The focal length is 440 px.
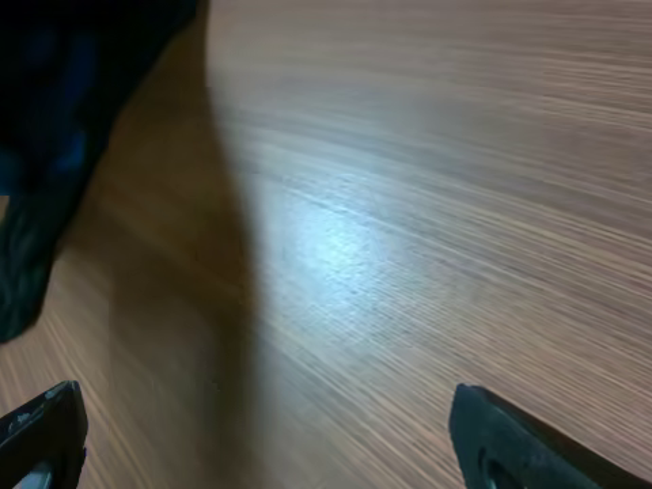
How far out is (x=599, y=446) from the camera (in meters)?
0.211

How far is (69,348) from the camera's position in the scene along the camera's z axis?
0.402 metres

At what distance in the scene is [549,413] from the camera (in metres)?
0.223

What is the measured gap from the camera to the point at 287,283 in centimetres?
31.5

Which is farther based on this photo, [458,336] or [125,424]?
[125,424]

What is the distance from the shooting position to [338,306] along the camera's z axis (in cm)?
29.1

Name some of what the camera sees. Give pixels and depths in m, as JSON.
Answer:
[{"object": "dark hanging garment", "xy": [12, 94], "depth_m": 0.429}]

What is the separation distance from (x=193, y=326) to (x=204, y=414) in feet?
0.223

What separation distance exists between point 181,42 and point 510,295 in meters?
0.446

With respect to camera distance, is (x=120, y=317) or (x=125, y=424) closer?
(x=125, y=424)

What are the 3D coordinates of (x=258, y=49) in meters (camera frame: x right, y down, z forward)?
(-0.066, -0.189, 0.421)

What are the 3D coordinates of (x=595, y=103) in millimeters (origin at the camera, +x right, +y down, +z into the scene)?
(150, -79, 263)

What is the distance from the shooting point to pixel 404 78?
12.97 inches

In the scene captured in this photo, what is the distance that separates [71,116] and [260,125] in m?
0.253

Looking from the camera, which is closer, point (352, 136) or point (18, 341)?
point (352, 136)

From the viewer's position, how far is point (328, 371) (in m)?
0.279

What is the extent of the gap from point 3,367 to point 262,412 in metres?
0.349

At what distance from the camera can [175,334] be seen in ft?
1.139
